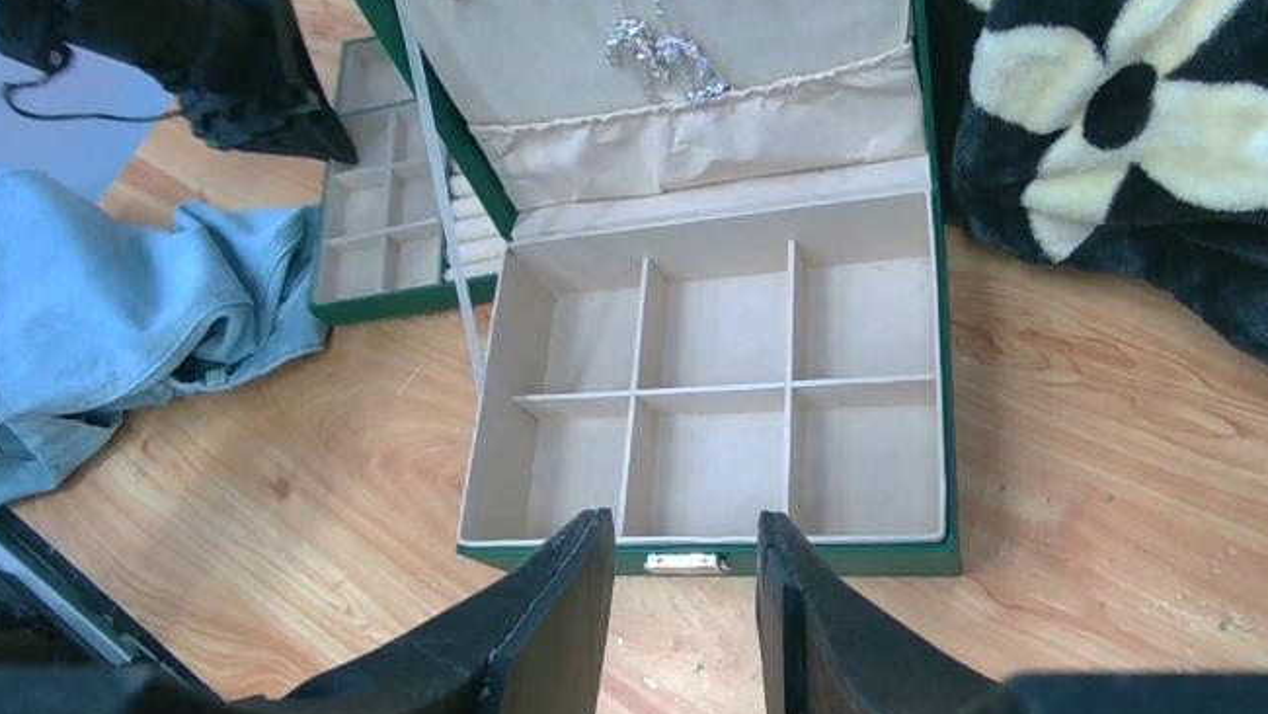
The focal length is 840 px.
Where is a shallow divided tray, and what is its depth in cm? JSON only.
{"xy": [713, 357], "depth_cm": 45.2}
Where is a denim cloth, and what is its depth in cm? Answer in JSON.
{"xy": [116, 315], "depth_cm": 49.8}
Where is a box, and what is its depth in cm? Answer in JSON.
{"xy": [379, 266], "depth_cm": 54.8}
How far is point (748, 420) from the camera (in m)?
0.43
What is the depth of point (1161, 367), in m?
0.39
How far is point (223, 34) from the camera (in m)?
0.44
